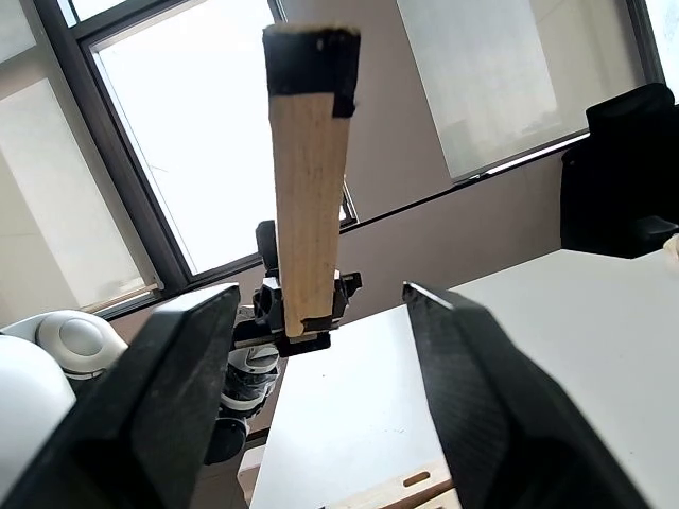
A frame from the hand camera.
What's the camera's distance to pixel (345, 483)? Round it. approximately 39 cm
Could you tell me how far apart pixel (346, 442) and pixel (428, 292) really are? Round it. approximately 44 cm
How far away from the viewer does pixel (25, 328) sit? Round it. approximately 26 cm
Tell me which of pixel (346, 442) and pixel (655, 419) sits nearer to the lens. pixel (655, 419)
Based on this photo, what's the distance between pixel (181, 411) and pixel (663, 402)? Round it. approximately 47 cm
